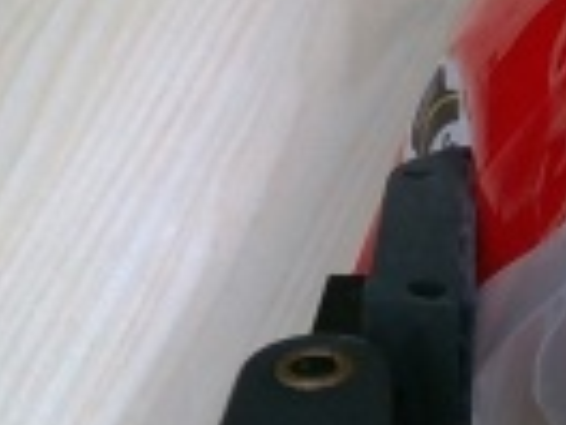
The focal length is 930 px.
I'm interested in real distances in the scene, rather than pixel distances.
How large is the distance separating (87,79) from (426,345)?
1.069ft

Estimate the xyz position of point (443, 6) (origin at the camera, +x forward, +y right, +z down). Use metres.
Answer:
(0.387, 0.068, -0.086)

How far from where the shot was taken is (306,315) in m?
0.345

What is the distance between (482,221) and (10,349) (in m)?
0.274

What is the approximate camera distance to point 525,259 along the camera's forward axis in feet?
0.326

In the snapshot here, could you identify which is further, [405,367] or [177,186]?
[177,186]

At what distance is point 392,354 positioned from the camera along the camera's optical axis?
0.084 meters

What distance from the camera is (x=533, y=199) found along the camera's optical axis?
0.342 ft

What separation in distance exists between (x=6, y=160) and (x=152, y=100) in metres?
0.057

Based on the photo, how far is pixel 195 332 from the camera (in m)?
0.347

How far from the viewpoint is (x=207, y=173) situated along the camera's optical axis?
370 mm

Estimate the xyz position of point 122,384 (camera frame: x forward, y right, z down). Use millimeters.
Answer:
(344, -54, 60)

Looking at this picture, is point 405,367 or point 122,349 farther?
point 122,349

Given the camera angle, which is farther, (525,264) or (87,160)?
(87,160)

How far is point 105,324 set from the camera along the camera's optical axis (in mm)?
352

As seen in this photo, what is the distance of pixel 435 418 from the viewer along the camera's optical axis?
0.084 meters

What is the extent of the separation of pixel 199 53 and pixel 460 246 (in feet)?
1.012

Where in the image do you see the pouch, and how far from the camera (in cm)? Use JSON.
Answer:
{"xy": [559, 148], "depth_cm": 10.5}
